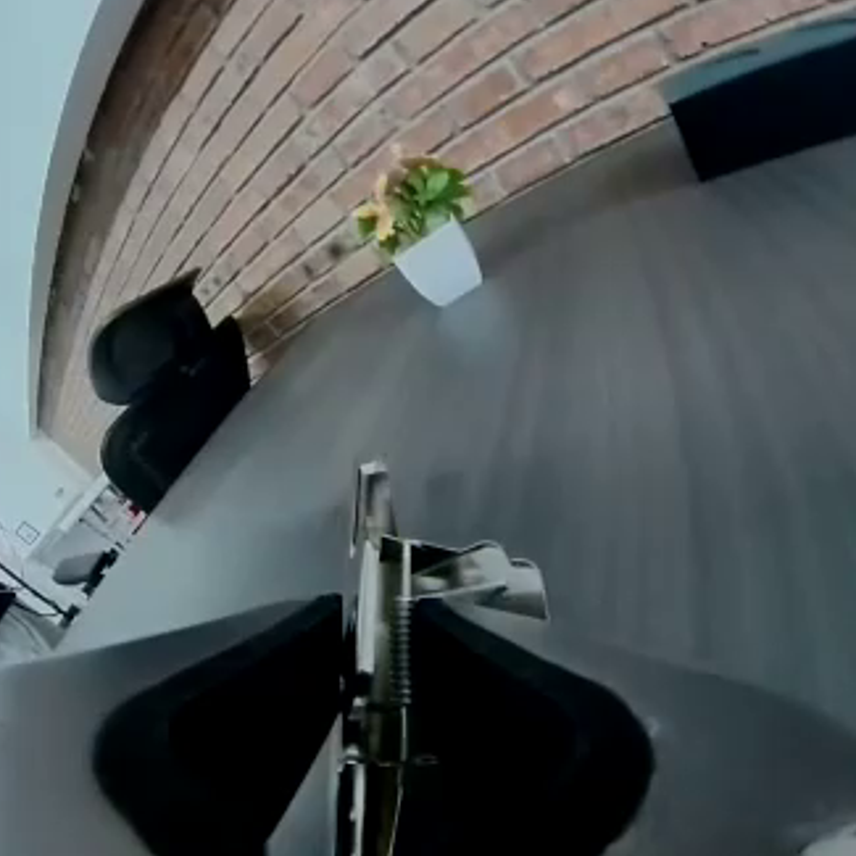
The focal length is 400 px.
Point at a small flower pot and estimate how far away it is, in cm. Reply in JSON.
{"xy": [441, 264], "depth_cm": 35.3}
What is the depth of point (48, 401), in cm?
227.5
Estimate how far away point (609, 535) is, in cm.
12.0
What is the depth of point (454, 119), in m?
0.495
